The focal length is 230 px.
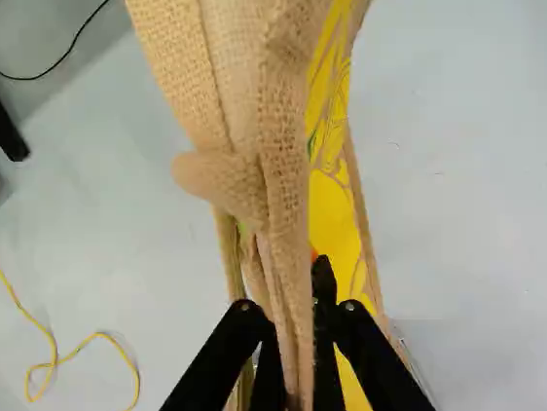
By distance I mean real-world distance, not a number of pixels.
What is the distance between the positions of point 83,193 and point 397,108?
108.8cm

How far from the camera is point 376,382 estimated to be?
0.295 feet

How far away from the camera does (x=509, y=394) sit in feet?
2.30

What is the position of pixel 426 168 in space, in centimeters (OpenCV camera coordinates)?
(47.4, -11.3, 67.4)

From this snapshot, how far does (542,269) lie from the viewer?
0.65 m

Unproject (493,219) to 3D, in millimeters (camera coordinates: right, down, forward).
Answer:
(691, 44, 655)

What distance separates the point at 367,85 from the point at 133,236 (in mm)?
921

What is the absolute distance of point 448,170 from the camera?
26.13 inches

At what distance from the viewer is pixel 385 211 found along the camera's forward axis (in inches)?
27.92

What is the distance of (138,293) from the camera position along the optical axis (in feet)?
2.92

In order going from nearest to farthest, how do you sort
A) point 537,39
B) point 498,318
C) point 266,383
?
point 266,383
point 537,39
point 498,318

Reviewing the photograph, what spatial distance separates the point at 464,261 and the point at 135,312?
1165 millimetres

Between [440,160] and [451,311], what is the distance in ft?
1.64

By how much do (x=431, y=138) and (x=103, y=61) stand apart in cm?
107.3

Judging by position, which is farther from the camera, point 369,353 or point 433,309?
point 433,309

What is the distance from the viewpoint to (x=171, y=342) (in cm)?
89.4

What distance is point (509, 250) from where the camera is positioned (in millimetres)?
657

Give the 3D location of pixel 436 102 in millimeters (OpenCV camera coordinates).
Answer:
(487, -307, 649)

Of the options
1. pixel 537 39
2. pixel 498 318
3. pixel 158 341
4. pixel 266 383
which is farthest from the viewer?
pixel 158 341

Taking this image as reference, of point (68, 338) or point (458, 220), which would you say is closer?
point (458, 220)

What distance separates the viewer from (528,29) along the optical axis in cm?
58.1

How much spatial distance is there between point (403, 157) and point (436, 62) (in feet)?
0.93

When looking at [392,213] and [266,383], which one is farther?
[392,213]
